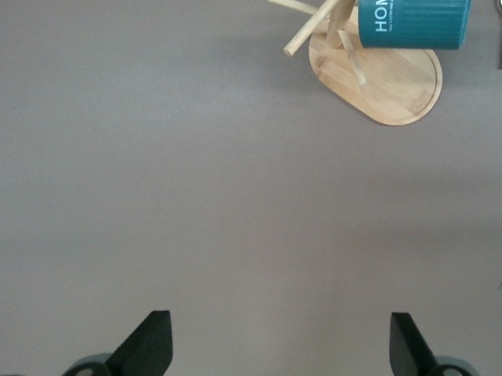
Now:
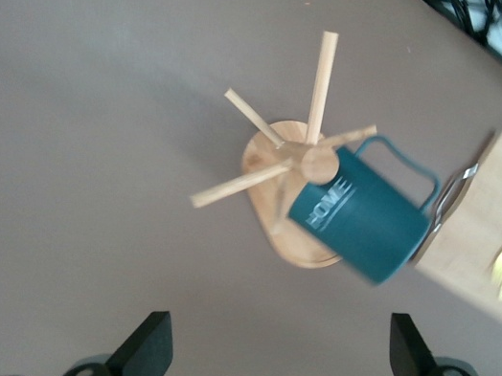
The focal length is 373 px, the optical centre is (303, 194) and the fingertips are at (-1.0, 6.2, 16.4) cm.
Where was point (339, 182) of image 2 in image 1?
out of view
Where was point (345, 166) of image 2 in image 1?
out of view
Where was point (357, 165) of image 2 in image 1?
out of view
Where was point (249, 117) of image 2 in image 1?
[295, 6]
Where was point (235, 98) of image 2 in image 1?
out of view
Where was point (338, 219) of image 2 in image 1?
[397, 12]
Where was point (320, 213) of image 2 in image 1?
[381, 15]
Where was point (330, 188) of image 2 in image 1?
out of view
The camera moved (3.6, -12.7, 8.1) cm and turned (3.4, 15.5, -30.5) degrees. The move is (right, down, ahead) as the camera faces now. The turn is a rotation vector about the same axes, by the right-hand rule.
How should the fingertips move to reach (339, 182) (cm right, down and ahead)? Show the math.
In image 1: out of view, so can't triangulate
Estimated depth ~ 28.9 cm
Right of the camera = (x - centre x) * depth / focal length = (339 - 303) * 28.9 / 373 = 2.8 cm
Down from the camera = (y - centre y) * depth / focal length = (182 - 194) * 28.9 / 373 = -0.9 cm
Offset = (right, down, depth) - fingertips = (2.8, -0.9, 28.9) - (-1.0, 6.2, 16.4) = (3.8, -7.1, 12.5) cm
Would the fingertips close on that exact spot? no
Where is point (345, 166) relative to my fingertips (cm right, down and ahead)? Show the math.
In image 1: out of view, so can't triangulate
Estimated depth ~ 29.4 cm
Right of the camera = (x - centre x) * depth / focal length = (345 - 303) * 29.4 / 373 = 3.3 cm
Down from the camera = (y - centre y) * depth / focal length = (166 - 194) * 29.4 / 373 = -2.2 cm
Offset = (right, down, depth) - fingertips = (3.3, -2.2, 29.4) - (-1.0, 6.2, 16.4) = (4.3, -8.4, 13.0) cm
Would the fingertips close on that exact spot? no
